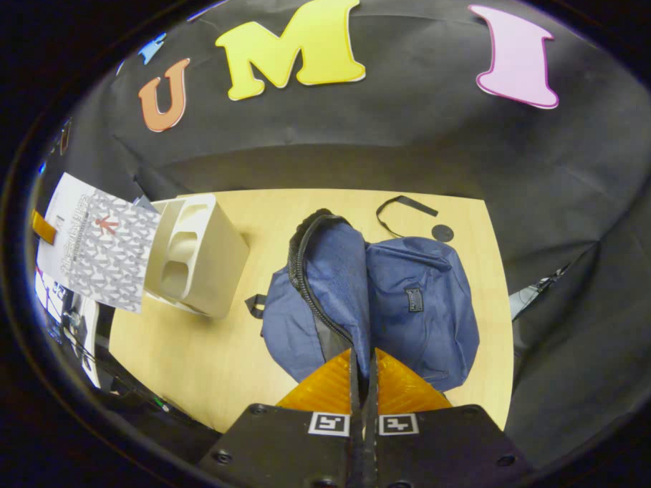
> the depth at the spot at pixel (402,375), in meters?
The spot at pixel (402,375) lies at roughly 0.10 meters from the camera.
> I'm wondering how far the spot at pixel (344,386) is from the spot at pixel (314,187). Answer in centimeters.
The Euclidean distance from the spot at pixel (314,187) to the spot at pixel (344,386) measures 65 centimeters.
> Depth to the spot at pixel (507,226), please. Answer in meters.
The camera sees the spot at pixel (507,226) at a depth of 0.52 meters.
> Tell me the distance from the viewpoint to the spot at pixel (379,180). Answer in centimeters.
The z-distance from the camera to the spot at pixel (379,180) is 59 centimeters.
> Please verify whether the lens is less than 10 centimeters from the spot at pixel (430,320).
No.
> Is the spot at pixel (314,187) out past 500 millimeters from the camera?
Yes.
